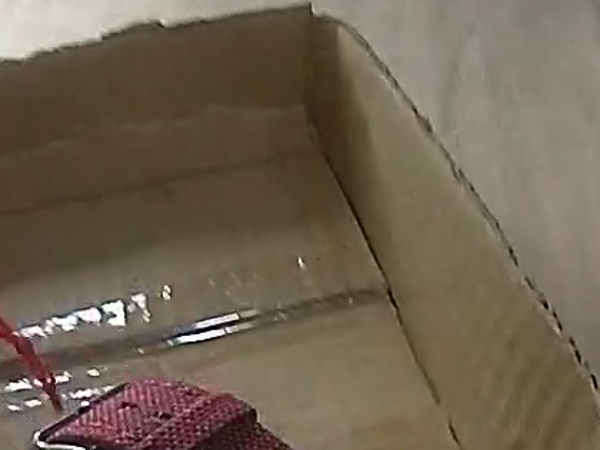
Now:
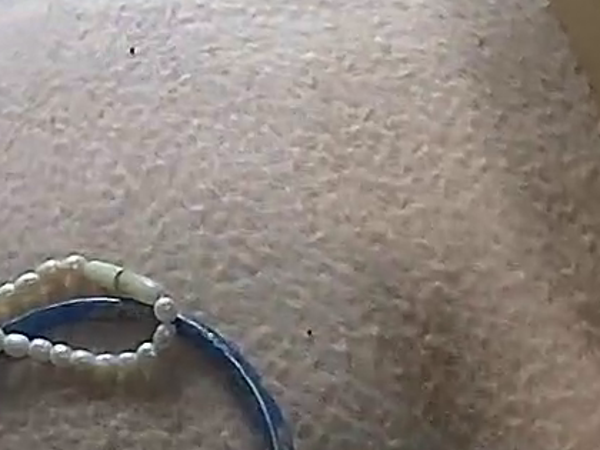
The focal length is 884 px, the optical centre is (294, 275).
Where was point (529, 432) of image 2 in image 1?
out of view
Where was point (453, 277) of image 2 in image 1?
out of view
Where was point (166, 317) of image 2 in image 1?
out of view
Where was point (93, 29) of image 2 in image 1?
out of view
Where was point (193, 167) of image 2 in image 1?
out of view
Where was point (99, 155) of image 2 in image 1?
out of view
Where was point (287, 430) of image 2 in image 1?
out of view
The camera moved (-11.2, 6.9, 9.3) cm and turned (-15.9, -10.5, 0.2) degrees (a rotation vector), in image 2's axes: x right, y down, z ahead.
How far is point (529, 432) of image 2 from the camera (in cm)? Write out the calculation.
Match in image 1: out of view, so can't triangulate
Estimated depth ≈ 12.3 cm
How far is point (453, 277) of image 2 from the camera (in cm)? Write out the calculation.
Match in image 1: out of view, so can't triangulate
Estimated depth ≈ 13.8 cm
